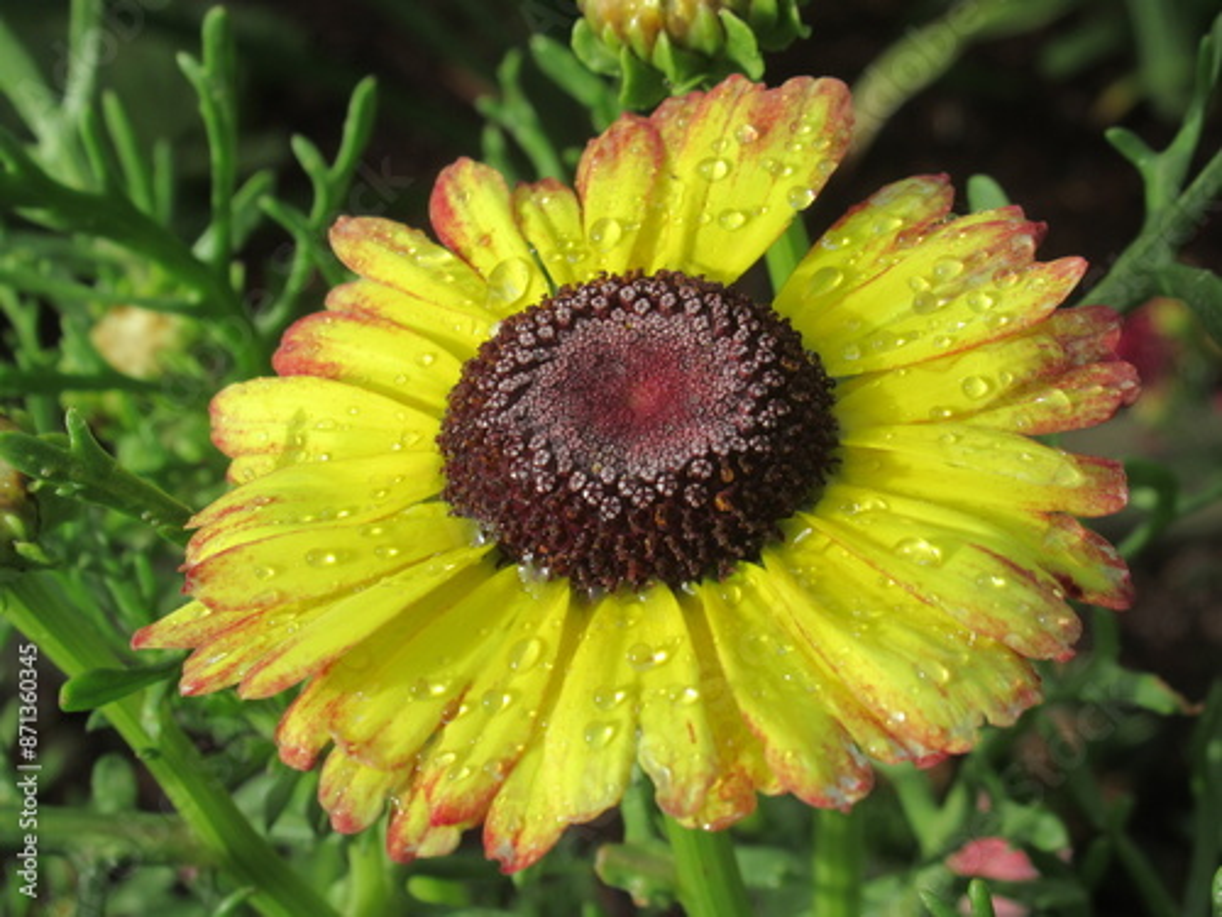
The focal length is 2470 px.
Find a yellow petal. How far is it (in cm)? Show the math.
Position in the image: (920, 282)
Edges: (778, 306), (1081, 260)
Size in pixels = sqrt((1081 - 778)^2 + (306 - 260)^2) = 306 px
Real size: about 1.8 cm
Depth = focal length * real size / size in pixels = 2470 * 1.8 / 306 = 14.5 cm
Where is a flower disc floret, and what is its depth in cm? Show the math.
Position in the image: (636, 434)
Edges: (446, 453), (827, 409)
Size in pixels = sqrt((827 - 446)^2 + (453 - 409)^2) = 384 px
Real size: about 2.3 cm
Depth = focal length * real size / size in pixels = 2470 * 2.3 / 384 = 14.8 cm
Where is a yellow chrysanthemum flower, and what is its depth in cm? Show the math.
Position in the image: (656, 490)
Edges: (135, 644), (1125, 365)
Size in pixels = sqrt((1125 - 135)^2 + (644 - 365)^2) = 1029 px
Real size: about 6.0 cm
Depth = focal length * real size / size in pixels = 2470 * 6.0 / 1029 = 14.4 cm
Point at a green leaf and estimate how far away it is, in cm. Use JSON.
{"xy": [111, 685], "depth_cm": 14.4}
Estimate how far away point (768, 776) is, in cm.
13.2
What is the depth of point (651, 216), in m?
0.15
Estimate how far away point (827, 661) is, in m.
0.13
